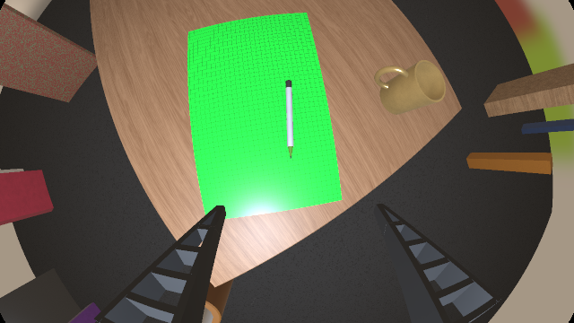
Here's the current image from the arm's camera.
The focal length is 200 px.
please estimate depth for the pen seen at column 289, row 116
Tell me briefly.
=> Estimated at 0.312 m.
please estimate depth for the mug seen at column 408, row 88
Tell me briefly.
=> Estimated at 0.245 m.
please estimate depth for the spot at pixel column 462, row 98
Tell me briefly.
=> Estimated at 1.184 m.
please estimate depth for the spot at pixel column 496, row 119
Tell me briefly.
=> Estimated at 1.226 m.
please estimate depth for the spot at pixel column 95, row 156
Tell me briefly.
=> Estimated at 1.025 m.
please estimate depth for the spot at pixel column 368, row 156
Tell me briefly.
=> Estimated at 0.332 m.
